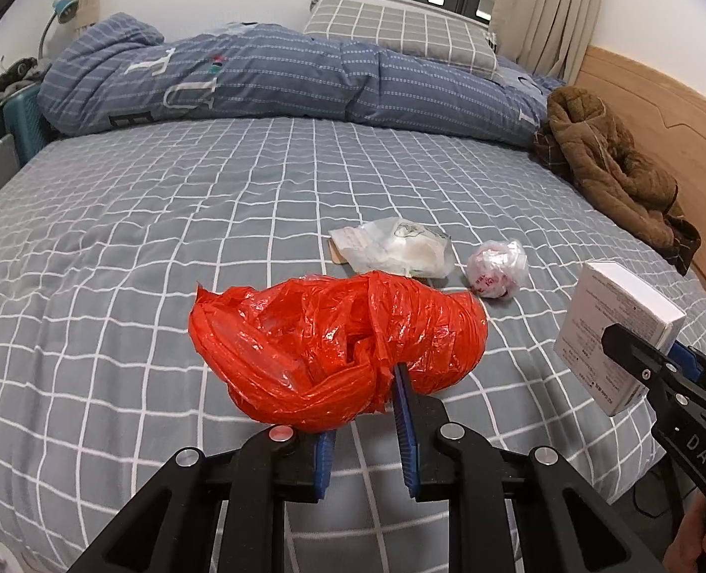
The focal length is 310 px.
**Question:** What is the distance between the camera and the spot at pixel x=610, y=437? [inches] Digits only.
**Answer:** 7.1

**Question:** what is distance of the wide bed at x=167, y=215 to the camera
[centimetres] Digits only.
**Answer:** 31.4

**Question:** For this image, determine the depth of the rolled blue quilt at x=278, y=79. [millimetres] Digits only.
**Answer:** 584

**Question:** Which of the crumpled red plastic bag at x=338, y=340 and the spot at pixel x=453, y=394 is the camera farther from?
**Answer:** spot at pixel x=453, y=394

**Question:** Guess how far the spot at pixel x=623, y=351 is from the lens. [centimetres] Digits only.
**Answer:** 11.2

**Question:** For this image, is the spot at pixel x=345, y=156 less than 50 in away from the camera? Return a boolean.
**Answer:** true

